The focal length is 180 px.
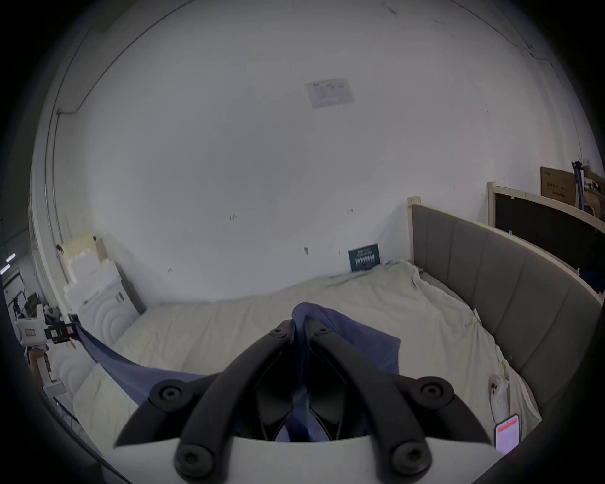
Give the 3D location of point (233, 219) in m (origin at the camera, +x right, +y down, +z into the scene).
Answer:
(-0.373, -0.124, 0.916)

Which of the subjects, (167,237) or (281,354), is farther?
(167,237)

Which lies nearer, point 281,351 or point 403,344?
point 281,351

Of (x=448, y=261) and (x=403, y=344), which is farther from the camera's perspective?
(x=448, y=261)

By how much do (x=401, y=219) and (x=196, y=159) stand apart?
1.184 m

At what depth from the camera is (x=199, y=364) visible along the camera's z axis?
53.4 centimetres

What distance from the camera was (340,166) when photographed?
82.7cm

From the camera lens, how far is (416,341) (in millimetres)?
423

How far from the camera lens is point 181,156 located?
0.793 meters

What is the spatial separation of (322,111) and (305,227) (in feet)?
2.020

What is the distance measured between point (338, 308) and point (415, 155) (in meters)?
0.895

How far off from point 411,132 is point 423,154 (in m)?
0.141

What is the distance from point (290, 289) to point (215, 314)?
1.513ft

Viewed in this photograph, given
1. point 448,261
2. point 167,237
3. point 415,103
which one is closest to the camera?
point 448,261

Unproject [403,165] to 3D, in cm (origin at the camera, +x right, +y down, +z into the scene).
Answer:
(54.2, -41.2, 81.1)

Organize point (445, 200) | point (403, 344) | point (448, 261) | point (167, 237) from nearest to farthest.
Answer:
1. point (403, 344)
2. point (448, 261)
3. point (445, 200)
4. point (167, 237)

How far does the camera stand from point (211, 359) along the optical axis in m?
0.564

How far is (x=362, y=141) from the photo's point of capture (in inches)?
30.77

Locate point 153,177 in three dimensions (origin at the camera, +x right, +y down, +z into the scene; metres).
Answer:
(-0.945, -0.408, 0.823)

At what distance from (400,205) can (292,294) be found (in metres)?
0.759

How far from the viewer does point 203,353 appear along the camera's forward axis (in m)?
0.595

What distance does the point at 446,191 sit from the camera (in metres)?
0.839

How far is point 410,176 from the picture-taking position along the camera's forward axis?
828 millimetres
